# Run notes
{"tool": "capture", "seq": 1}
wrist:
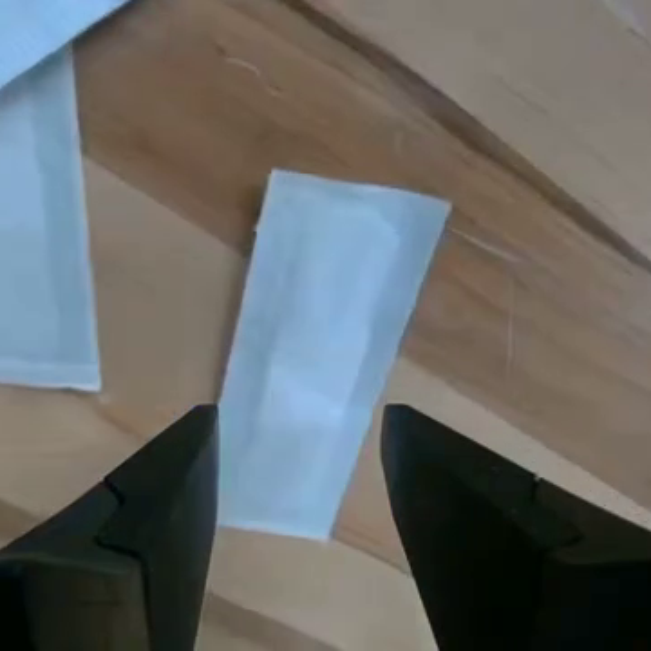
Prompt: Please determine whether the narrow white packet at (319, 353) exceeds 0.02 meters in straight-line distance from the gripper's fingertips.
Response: yes

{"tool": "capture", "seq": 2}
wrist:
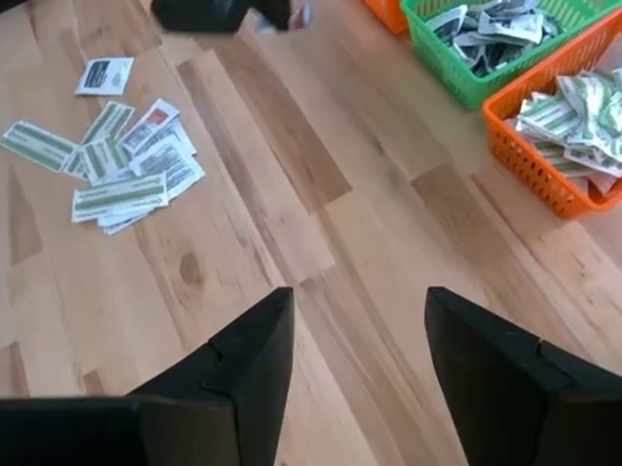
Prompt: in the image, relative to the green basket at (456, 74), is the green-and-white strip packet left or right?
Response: left

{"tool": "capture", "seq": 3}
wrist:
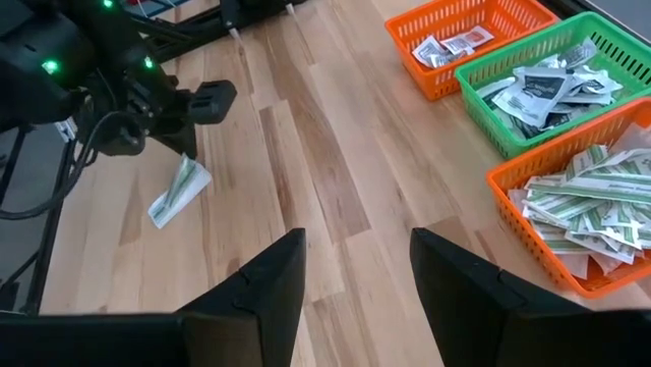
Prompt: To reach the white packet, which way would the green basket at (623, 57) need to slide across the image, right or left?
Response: left

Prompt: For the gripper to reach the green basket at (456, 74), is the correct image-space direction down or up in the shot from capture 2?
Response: up

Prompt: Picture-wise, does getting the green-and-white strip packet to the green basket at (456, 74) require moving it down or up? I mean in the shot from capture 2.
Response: up

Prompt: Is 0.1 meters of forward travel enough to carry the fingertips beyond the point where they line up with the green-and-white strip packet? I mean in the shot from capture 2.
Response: no

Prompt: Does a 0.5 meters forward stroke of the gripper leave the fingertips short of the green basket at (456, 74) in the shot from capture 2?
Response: no

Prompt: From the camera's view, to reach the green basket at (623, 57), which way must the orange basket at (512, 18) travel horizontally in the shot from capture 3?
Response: right

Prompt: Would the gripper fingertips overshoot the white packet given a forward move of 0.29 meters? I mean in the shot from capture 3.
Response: no

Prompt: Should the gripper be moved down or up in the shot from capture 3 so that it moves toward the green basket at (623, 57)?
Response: up

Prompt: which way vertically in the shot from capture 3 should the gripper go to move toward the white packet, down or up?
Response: up

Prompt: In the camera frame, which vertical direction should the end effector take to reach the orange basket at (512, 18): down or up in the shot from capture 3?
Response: up

